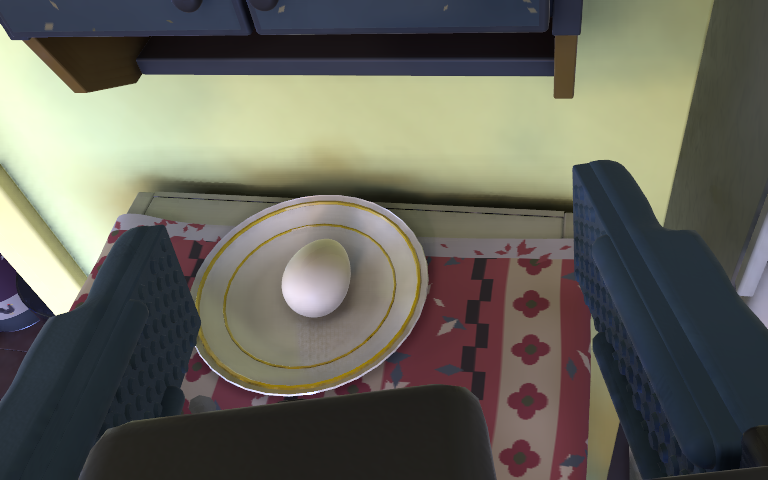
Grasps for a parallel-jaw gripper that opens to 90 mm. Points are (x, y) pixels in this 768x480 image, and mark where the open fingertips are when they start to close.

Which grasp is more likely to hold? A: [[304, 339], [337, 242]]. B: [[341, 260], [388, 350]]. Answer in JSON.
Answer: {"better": "A", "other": "finger_hits_object"}

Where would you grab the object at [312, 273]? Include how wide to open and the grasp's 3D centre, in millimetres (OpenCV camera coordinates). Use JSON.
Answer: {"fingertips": [[270, 307], [370, 271]], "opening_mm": 69, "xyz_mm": [-41, 32, 466]}

